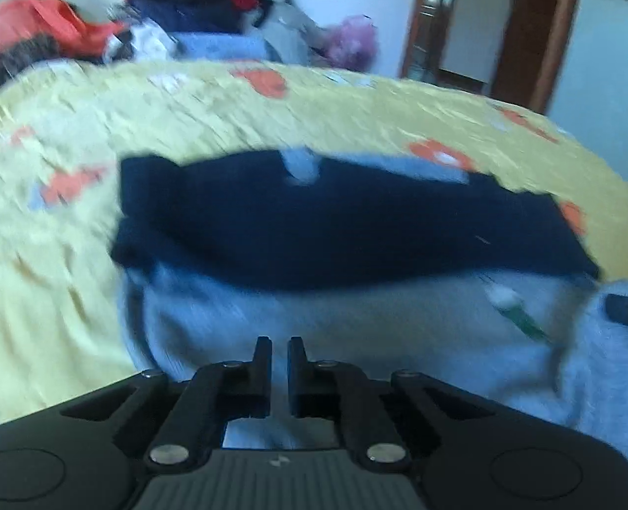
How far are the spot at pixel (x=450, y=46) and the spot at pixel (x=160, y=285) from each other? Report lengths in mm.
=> 4328 millimeters
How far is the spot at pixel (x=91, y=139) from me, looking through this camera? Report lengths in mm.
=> 352 millimeters
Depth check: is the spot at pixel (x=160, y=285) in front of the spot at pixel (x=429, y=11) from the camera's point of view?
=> Yes
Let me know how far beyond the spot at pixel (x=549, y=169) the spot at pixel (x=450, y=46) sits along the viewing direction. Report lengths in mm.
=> 2939 millimeters
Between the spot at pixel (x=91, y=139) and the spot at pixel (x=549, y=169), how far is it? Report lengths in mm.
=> 672 millimeters
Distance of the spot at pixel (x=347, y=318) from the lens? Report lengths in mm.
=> 224 millimeters
